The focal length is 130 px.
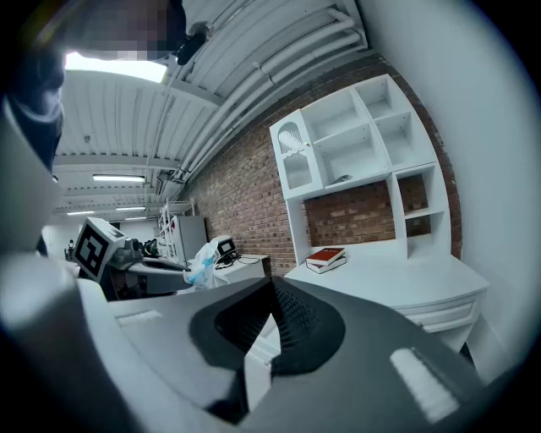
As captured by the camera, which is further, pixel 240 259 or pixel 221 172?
pixel 221 172

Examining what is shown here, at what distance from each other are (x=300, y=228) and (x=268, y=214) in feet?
1.673

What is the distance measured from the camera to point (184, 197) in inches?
130.44

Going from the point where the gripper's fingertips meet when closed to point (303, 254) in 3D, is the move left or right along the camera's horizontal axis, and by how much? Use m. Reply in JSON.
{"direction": "right", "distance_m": 0.257}

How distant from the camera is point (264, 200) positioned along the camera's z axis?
1456mm

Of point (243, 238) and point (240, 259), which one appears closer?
point (240, 259)

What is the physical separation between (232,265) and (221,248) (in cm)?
26.6

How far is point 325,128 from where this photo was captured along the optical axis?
2.988ft

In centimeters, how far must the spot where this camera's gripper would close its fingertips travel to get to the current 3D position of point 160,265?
18.8

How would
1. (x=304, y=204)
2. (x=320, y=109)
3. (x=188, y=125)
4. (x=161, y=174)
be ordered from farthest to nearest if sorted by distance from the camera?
(x=161, y=174), (x=188, y=125), (x=304, y=204), (x=320, y=109)

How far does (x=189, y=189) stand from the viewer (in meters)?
2.996

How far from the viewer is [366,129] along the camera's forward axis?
614mm

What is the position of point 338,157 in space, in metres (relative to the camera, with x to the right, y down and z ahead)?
(0.508, -0.431, 0.882)

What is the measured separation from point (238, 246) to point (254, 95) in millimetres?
1923

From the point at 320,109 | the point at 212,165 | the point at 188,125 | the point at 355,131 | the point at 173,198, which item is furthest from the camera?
the point at 173,198

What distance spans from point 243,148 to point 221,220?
1181 millimetres

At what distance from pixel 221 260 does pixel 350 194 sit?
1450mm

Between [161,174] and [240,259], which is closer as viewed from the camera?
[240,259]

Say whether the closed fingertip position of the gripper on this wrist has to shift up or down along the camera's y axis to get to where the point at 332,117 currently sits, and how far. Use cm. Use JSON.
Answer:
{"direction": "up", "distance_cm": 84.6}

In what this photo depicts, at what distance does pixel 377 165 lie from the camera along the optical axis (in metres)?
0.716

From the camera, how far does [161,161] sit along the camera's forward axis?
7.059 feet

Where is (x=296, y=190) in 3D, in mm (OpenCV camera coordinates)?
(162, -157, 867)

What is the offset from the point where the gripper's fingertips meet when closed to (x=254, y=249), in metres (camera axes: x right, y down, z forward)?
(-0.223, 0.415, 1.491)

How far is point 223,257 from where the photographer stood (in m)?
1.380

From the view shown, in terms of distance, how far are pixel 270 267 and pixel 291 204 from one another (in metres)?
0.884

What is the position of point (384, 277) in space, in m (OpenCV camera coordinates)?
(0.531, 0.308, 0.458)

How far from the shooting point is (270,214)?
1409 millimetres
